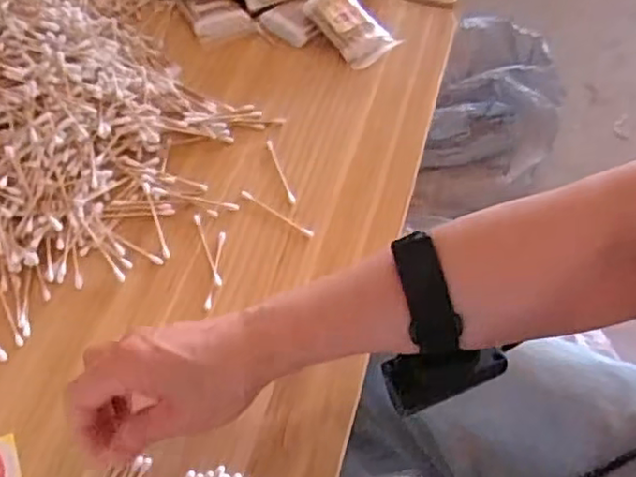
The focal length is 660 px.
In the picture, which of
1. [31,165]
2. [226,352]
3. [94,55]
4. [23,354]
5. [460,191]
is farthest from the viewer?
[460,191]

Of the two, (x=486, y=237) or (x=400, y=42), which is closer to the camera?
(x=486, y=237)

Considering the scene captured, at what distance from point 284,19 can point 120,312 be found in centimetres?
40.1

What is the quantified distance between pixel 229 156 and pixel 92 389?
31.5 cm

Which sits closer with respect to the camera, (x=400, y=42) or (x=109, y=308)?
(x=109, y=308)

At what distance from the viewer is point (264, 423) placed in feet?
1.526

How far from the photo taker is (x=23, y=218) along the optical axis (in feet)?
1.724

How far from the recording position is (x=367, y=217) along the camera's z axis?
0.603 m

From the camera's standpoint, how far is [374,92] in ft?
2.292

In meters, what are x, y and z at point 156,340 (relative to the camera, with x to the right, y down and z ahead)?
(-0.091, 0.058, 0.366)

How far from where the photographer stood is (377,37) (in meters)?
0.736

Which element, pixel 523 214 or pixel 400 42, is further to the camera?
pixel 400 42

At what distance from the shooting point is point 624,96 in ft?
5.308

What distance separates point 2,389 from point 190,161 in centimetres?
25.9

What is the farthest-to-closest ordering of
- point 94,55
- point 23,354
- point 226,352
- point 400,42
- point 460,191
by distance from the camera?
point 460,191 > point 400,42 > point 94,55 > point 23,354 > point 226,352

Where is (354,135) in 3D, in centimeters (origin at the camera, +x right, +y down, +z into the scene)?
(3.6, -10.1, 66.2)

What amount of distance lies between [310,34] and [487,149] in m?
0.646

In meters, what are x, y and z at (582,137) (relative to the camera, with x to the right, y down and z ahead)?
(0.609, -0.231, 1.559)

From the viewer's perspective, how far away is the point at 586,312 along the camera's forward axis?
35.8 centimetres

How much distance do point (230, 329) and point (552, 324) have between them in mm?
178

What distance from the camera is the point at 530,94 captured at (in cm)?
130.4

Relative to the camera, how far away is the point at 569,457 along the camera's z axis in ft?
1.533

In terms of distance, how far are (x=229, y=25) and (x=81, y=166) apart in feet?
0.858
